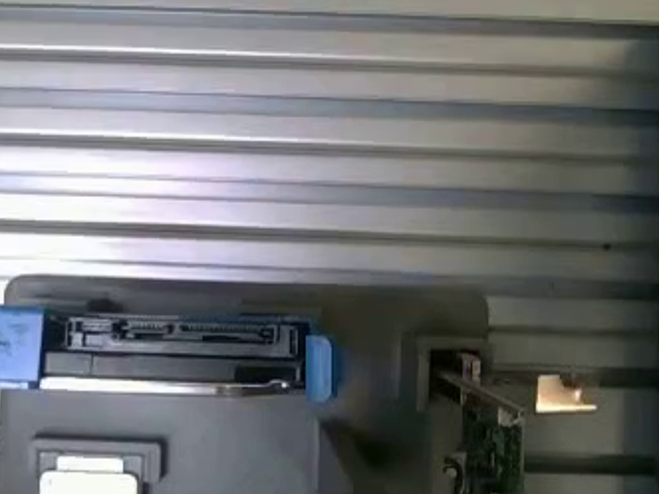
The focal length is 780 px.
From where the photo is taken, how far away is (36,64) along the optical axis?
35.3 cm

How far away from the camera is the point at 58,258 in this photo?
1.145 feet

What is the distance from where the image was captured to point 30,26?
1.161ft

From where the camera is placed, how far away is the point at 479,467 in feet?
1.001

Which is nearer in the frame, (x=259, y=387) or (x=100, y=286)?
(x=259, y=387)

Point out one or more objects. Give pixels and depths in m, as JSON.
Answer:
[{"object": "gpu", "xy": [495, 475], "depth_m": 0.291}]

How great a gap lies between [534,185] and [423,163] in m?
0.052

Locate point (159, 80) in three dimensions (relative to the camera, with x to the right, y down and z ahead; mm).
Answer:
(-79, -77, 358)

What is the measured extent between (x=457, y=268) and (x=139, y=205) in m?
0.148

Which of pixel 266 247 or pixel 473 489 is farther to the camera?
pixel 266 247

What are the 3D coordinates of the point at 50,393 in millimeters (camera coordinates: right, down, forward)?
(-125, 66, 337)

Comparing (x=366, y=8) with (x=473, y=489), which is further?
(x=366, y=8)

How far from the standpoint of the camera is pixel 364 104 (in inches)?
14.44

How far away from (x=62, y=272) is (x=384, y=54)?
18.0cm

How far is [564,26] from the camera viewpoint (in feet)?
1.237

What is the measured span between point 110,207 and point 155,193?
0.072ft

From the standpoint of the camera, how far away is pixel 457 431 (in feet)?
1.159

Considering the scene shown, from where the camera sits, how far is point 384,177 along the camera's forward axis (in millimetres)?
365
